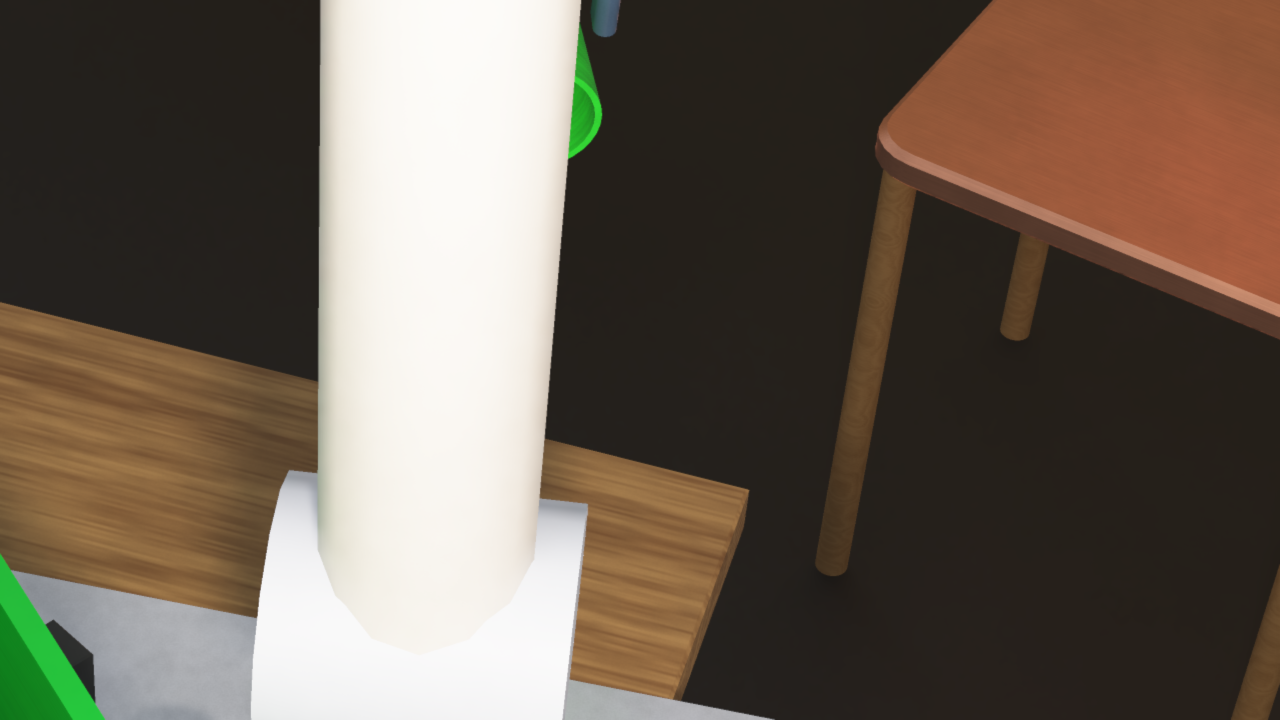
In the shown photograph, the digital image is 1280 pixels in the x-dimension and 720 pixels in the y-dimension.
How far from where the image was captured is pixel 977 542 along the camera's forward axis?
268.0 cm

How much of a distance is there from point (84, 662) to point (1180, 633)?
1463 millimetres

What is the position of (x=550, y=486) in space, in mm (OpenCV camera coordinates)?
(-44, 62, 1503)

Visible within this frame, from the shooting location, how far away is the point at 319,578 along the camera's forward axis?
1.157 meters

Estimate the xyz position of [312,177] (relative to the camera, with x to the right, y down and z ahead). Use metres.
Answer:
(-0.320, -0.178, 2.986)

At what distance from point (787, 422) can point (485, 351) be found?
5.723 ft

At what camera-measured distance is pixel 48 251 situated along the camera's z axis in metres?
2.869

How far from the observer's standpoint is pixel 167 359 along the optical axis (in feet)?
5.082

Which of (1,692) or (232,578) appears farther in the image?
(232,578)

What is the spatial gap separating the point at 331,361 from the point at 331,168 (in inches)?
3.53

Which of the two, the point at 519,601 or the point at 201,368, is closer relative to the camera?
the point at 519,601

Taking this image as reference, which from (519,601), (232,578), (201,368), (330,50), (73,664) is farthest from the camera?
(201,368)

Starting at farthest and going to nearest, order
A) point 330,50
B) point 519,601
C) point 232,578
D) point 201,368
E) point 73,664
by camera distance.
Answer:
point 201,368
point 232,578
point 73,664
point 519,601
point 330,50

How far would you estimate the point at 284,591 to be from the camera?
3.789 ft

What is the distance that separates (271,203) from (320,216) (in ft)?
6.338

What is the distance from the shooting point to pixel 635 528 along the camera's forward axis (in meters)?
1.486

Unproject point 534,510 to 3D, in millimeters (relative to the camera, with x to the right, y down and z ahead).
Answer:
(-39, 56, 1140)

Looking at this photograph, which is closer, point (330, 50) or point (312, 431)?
point (330, 50)

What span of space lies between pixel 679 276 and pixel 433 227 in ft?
6.319

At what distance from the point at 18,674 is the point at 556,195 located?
0.324m

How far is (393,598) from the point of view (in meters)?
1.135

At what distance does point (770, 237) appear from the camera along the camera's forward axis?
2.977 m

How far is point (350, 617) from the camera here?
3.786 feet
